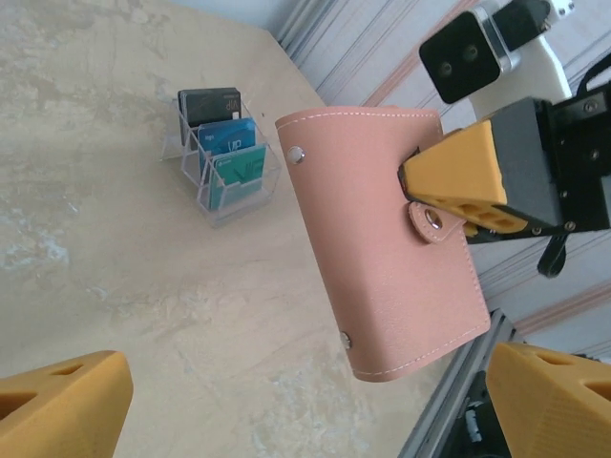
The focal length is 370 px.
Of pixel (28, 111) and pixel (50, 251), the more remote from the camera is pixel (28, 111).
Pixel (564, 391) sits 67 mm from the camera.
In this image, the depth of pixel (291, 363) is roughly 347 mm.
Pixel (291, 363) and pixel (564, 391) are 302 mm apart.
